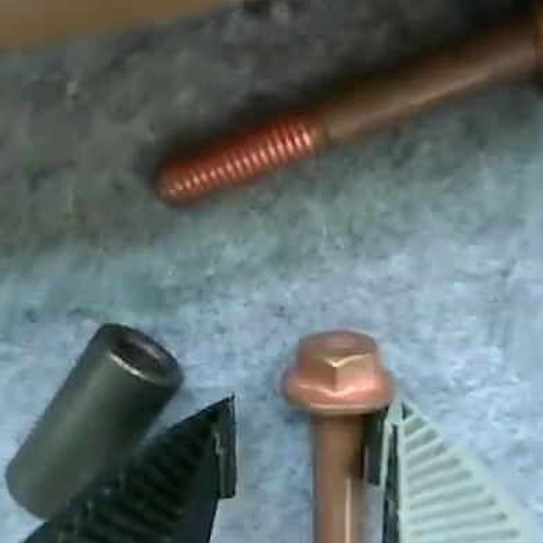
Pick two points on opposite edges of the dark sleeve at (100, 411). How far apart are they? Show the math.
Real span ≈ 3.8 cm
Edges: (29, 512), (153, 338)
Apparent span = √((153 - 29)² + (512 - 338)²) = 214 px
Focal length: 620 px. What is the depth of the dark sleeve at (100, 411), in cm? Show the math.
Depth = focal length · real span / apparent span = 620 · 3.8 / 214 = 11.0 cm
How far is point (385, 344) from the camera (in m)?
0.117
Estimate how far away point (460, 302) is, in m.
0.115
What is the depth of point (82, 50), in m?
0.106
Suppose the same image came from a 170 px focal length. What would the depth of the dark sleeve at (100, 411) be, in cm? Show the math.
Depth = focal length · real span / apparent span = 170 · 3.8 / 214 = 3.0 cm
